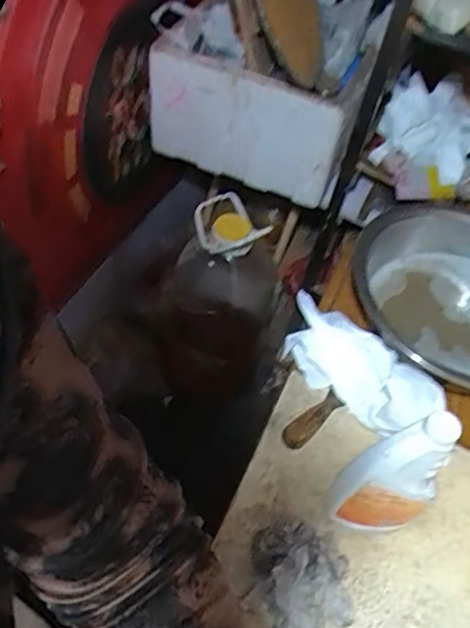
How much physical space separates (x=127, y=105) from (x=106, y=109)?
2.09 inches

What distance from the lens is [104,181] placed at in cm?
142.0

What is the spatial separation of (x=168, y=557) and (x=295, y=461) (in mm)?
390

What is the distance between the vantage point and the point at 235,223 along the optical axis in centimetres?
125.4

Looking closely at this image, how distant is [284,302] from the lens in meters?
1.744

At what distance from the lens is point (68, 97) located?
1092 mm

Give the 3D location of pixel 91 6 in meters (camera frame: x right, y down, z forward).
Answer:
(-0.264, -0.565, 1.059)

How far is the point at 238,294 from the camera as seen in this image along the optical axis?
1433mm

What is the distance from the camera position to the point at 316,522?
64.1 centimetres

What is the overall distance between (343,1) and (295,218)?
1.947 feet

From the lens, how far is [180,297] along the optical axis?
1.587m

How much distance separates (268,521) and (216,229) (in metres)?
0.760

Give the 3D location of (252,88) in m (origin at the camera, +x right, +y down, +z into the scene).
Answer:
(0.036, -0.459, 1.171)

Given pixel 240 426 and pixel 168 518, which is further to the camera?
pixel 240 426

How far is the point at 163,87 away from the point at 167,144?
13.4 cm

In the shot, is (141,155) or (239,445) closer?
(141,155)

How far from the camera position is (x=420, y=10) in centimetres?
105.3

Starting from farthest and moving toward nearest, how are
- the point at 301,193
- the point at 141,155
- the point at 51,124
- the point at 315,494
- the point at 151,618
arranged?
the point at 141,155
the point at 301,193
the point at 51,124
the point at 315,494
the point at 151,618

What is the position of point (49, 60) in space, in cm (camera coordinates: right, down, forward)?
(-33.4, -45.7, 103.9)

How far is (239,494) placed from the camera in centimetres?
65.1

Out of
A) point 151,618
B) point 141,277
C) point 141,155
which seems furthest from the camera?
point 141,277

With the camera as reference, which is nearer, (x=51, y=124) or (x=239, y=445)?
(x=51, y=124)

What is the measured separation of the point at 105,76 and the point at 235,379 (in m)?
0.833
